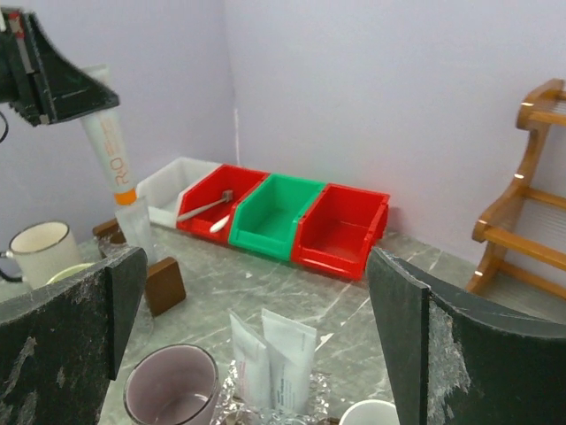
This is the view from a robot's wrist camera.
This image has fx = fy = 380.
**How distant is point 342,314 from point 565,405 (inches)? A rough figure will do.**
That's roughly 21 in.

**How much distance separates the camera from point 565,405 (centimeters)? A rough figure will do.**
About 6 cm.

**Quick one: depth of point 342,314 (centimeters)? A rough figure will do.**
Roughly 57 cm.

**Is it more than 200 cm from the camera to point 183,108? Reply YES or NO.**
NO

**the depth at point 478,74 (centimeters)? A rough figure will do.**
I'd estimate 53 cm.

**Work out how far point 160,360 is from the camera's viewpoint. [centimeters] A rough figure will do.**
It's roughly 39 cm from the lens.

